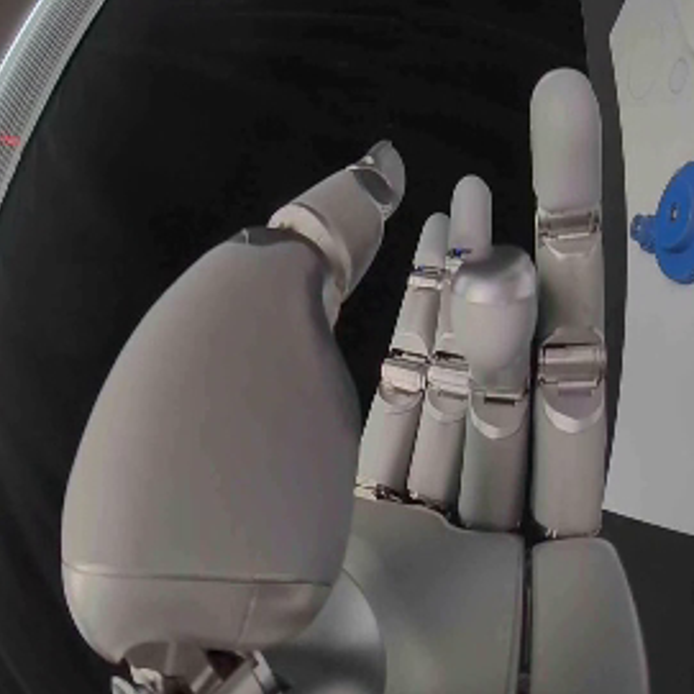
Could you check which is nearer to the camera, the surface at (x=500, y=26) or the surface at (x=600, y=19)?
surface at (x=600, y=19)
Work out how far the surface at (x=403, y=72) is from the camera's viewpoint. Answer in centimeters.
56
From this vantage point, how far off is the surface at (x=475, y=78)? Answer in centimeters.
53
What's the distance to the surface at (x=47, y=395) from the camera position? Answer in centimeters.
65
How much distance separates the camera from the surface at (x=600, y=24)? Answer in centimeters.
28
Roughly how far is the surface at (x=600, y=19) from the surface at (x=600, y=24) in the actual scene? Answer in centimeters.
1
